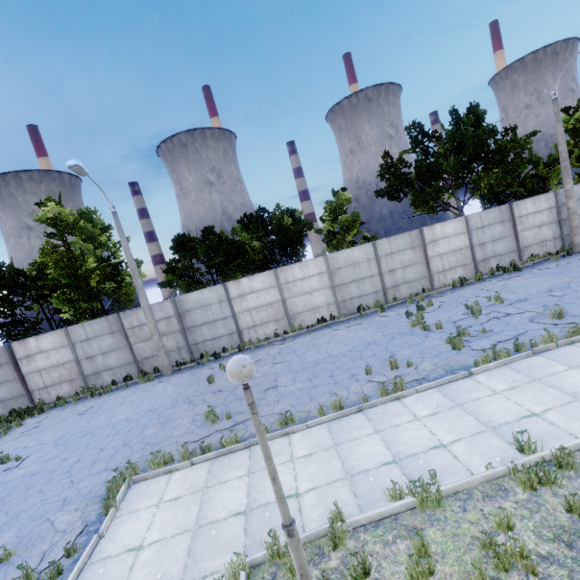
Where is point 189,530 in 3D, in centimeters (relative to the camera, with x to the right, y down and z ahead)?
(-186, 446, 571)

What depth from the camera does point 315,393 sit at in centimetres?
961

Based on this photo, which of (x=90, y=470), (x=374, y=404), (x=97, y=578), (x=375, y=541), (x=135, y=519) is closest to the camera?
(x=375, y=541)

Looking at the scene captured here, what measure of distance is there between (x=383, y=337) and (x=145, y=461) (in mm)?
9352

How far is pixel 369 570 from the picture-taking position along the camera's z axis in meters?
4.17

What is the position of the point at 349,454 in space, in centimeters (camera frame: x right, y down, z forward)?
(126, 350, 650)

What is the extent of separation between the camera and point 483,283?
1657 cm

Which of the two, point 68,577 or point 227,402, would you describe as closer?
point 68,577

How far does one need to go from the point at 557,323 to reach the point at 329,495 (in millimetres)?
9077

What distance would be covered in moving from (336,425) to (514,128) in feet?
72.6

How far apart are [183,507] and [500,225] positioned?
2065 centimetres

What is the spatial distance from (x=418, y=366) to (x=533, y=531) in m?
5.51

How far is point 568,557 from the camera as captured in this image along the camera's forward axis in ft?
12.1

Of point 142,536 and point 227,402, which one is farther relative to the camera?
point 227,402

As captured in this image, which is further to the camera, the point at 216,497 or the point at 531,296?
the point at 531,296

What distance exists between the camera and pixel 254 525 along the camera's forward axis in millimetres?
5414

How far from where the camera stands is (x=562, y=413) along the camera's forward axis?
19.6ft

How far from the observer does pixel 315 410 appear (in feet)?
27.2

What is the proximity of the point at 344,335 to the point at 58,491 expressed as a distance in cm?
1115

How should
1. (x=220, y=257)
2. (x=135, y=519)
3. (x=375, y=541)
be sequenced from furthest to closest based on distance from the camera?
(x=220, y=257) → (x=135, y=519) → (x=375, y=541)

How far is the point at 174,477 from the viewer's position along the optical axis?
7402 mm

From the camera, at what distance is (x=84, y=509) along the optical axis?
7.18 m

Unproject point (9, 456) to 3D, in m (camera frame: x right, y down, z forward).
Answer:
(-9.85, 5.86, 10.90)
